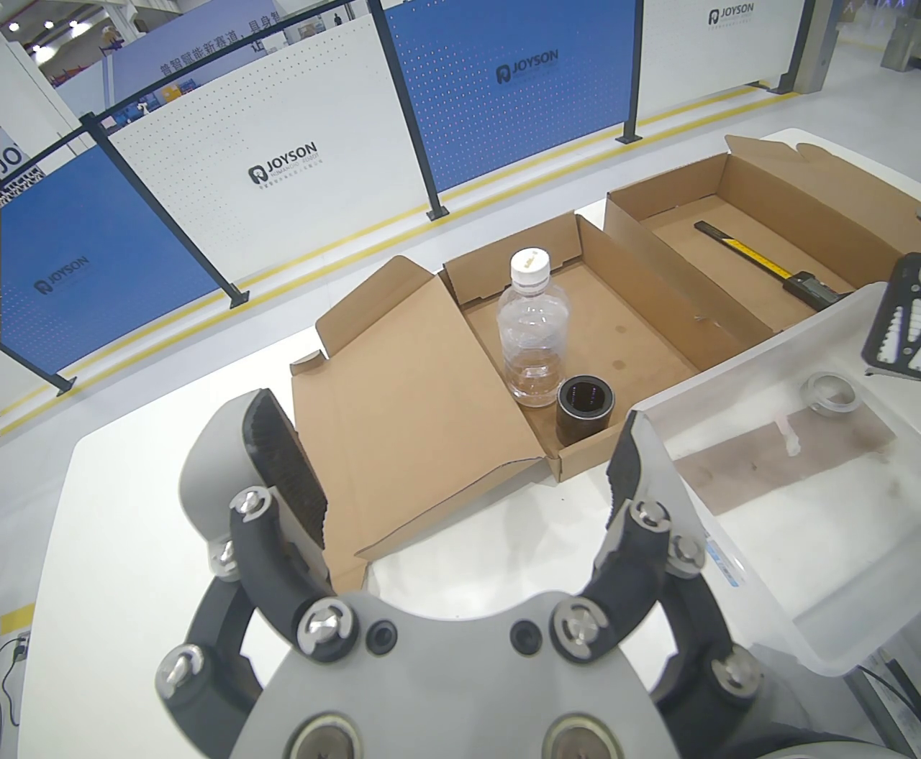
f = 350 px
The bottle width? Say it as you would aloud. -> sixty-five millimetres
Of the caliper and the bottle, which sits deeper in the scene? -> the caliper
How much is the distance from the bottle near (532, 344) to the caliper near (771, 263)? Say it as you would aloud. -> three hundred eighty-eight millimetres
